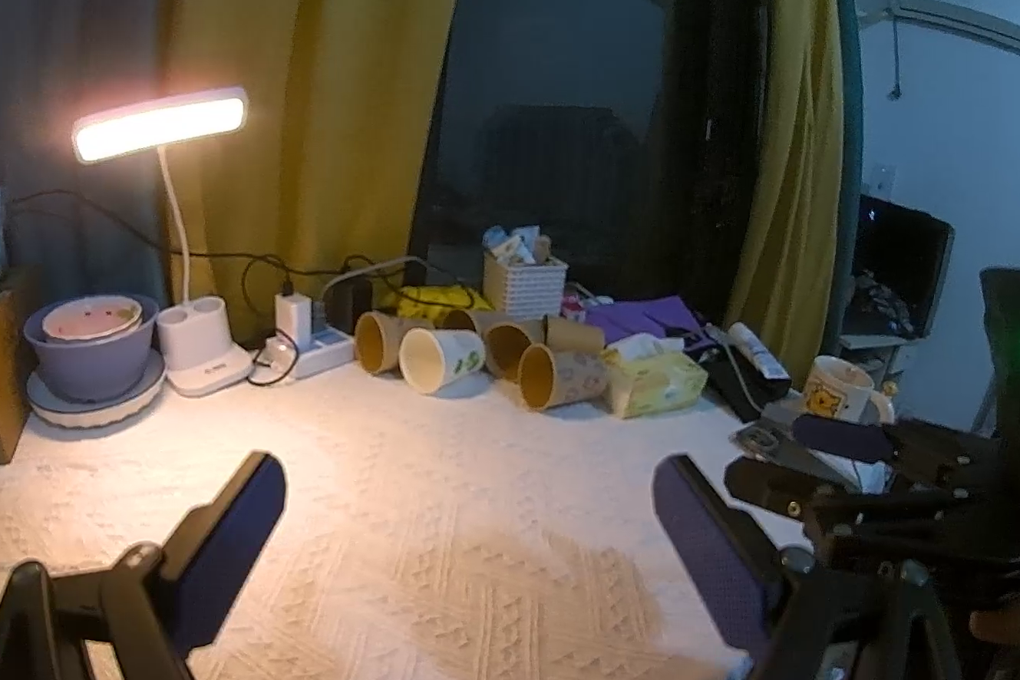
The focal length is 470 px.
**Question:** To separate the desk lamp seen at (202, 355) from the white cup seen at (437, 358) by inserting the gripper between them, on which side of the desk lamp seen at (202, 355) does it enter in the image, right or left?
**Answer:** right

**Question:** If this photo were flipped top-to-bottom, which side of the mug seen at (837, 390) would the desk lamp seen at (202, 355) be on: right or left?
**Answer:** left

